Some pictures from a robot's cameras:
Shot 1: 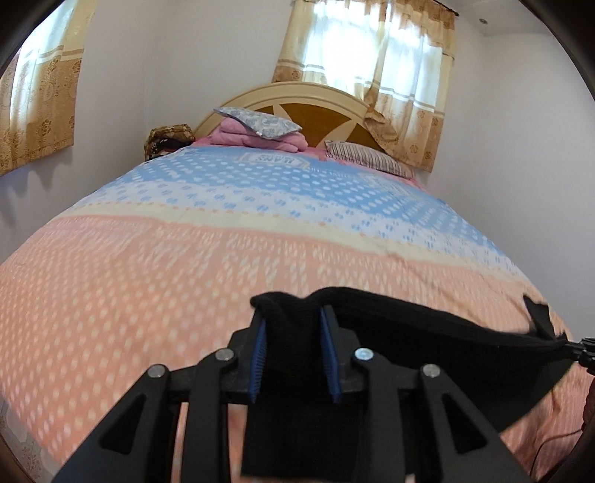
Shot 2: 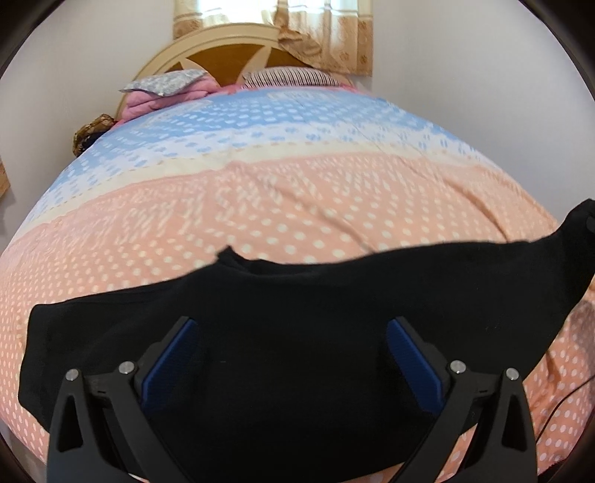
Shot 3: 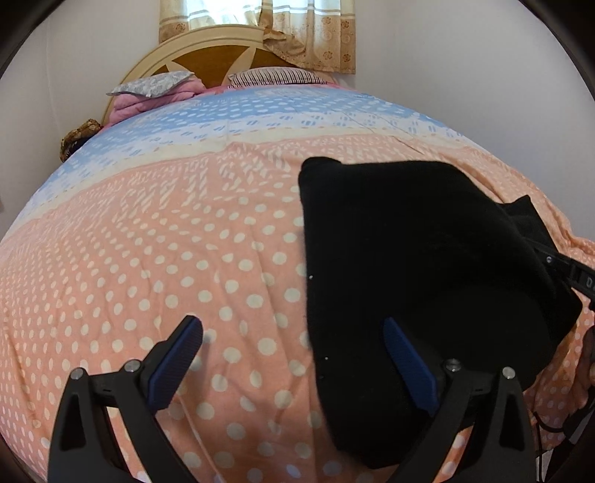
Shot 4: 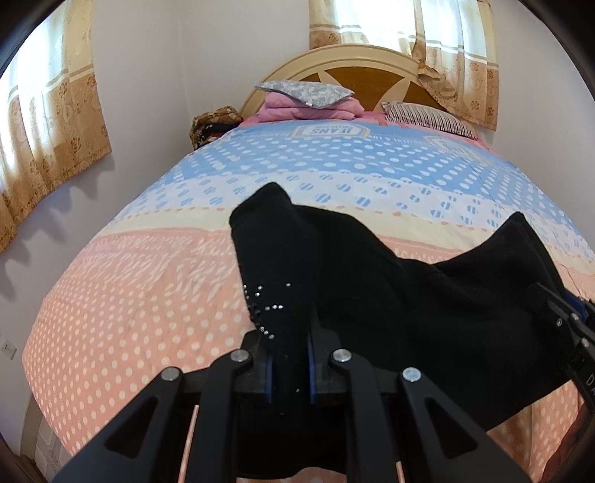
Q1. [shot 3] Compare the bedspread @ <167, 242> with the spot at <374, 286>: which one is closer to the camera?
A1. The spot at <374, 286>

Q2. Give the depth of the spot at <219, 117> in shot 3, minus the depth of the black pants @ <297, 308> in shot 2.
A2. 32.3 cm

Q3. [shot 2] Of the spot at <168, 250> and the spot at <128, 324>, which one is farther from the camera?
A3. The spot at <168, 250>

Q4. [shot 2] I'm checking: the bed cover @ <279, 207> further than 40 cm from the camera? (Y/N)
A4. N

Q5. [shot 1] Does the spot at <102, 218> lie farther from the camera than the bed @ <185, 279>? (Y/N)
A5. Y

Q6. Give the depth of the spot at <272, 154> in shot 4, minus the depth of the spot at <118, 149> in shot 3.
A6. 18.2 cm

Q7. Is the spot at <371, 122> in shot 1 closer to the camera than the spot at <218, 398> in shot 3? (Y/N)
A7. N

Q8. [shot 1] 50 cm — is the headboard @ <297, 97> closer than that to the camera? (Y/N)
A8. N

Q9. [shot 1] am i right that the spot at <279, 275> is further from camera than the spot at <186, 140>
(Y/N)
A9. N

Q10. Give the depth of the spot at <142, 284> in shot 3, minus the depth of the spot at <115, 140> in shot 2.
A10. -40.6 cm

